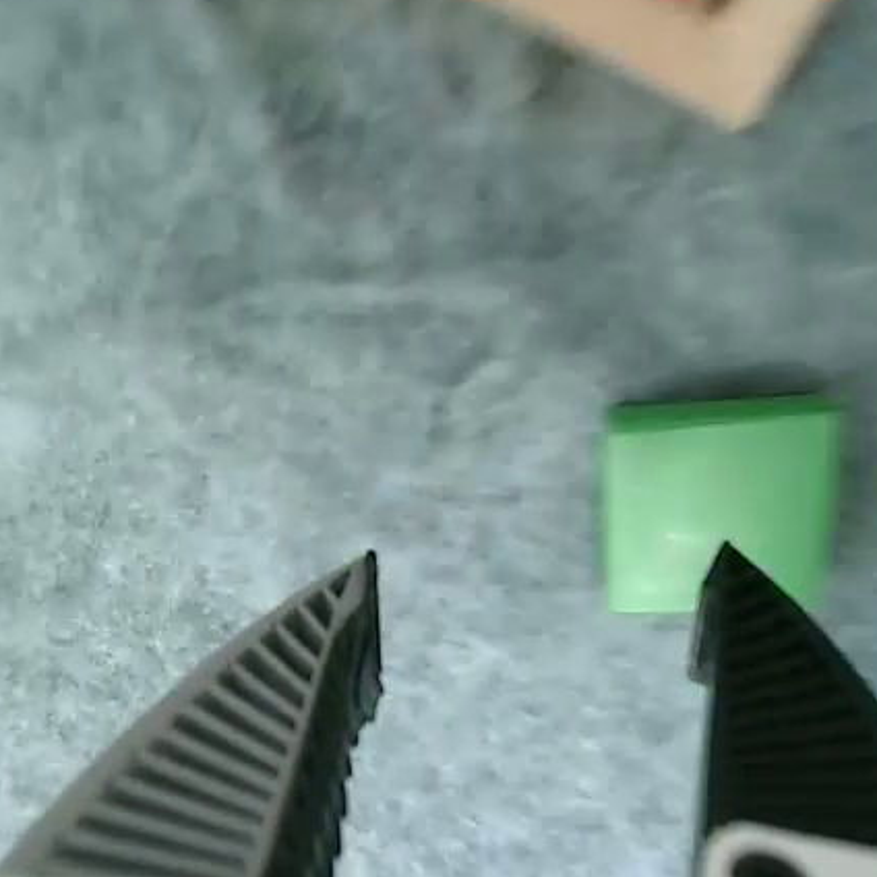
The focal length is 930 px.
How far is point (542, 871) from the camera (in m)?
0.20
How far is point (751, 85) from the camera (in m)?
0.12
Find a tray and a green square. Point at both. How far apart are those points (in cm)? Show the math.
Tray: at (683, 32), depth ≈ 12.0 cm
Green square: at (722, 497), depth ≈ 15.0 cm
Offset in the image plane ≈ 6.2 cm
Depth offset = 15.0 - 12.0 = 3.0 cm
Straight-line distance = √(offset in the image plane² + depth offset²) = √(6.2² + 3.0²) = 6.9 cm
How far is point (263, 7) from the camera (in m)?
0.13
